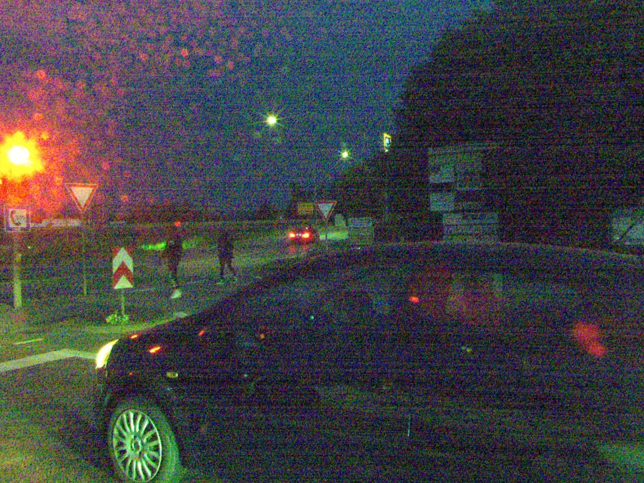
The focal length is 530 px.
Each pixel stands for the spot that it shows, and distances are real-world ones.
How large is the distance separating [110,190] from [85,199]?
68cm

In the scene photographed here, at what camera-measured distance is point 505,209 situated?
26.3m

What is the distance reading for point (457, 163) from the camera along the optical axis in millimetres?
25450

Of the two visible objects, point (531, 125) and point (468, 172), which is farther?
point (468, 172)

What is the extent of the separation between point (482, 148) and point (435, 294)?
24.0 meters

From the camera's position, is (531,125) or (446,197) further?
(446,197)

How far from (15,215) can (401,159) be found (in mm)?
18466

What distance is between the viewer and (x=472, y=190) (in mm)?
25258

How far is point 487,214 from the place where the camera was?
25.0m

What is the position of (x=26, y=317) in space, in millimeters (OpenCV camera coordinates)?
(-5997, 1470, 10240)

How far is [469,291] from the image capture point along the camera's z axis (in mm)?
2412

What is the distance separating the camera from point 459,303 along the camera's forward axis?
96.8 inches

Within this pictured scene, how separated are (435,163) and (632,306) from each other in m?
24.6

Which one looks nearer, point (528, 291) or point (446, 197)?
point (528, 291)

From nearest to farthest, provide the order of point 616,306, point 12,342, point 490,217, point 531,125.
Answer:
point 616,306
point 12,342
point 531,125
point 490,217

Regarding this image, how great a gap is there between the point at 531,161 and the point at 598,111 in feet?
9.13

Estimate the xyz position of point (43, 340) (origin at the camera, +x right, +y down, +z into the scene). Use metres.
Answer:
(-4.35, 1.49, 7.94)

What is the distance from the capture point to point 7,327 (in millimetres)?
9115

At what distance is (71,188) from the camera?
13.0m

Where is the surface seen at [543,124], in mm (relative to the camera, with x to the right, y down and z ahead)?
(8271, -4247, 20467)

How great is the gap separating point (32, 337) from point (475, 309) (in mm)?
7593

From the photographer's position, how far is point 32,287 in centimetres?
1685

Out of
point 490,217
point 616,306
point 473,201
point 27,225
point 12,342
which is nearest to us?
point 616,306
